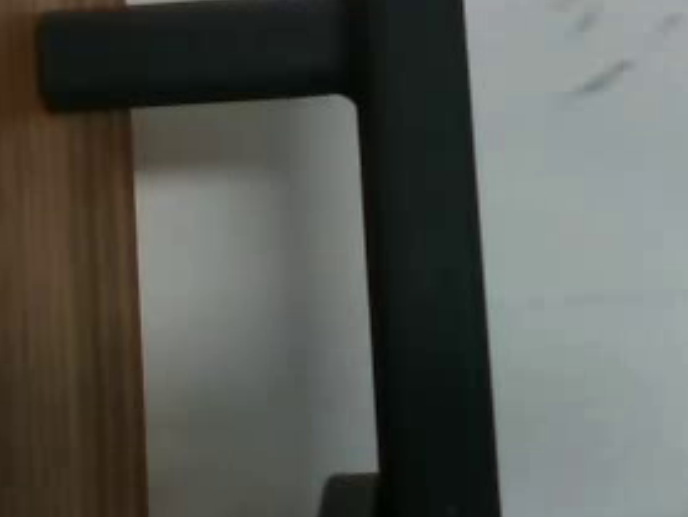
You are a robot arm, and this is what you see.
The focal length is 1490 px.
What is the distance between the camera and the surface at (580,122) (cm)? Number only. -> 25.5
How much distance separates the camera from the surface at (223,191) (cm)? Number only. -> 25.9
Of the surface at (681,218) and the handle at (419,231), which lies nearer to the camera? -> handle at (419,231)
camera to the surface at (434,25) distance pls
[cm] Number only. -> 17.7
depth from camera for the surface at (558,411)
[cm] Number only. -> 24.6
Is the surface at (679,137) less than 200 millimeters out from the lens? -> No
